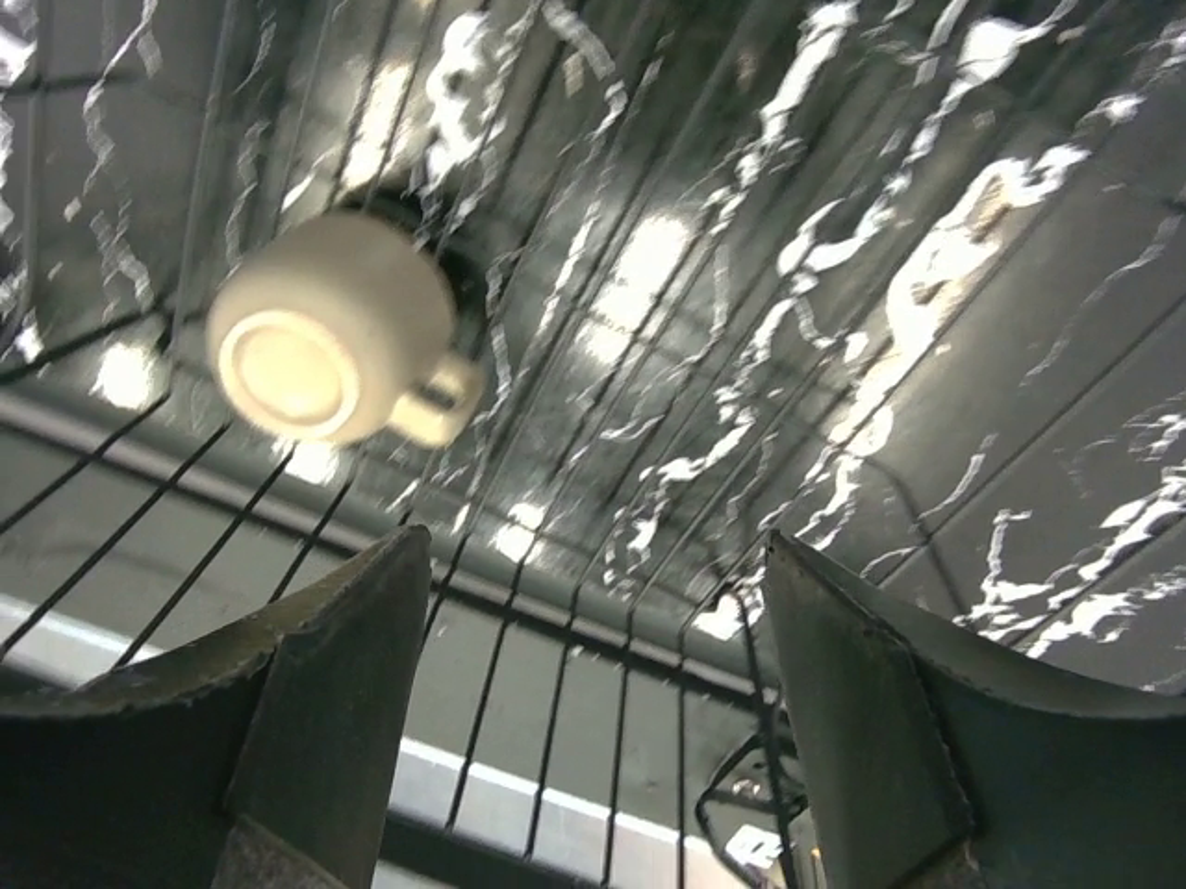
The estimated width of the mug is 7.2 cm.
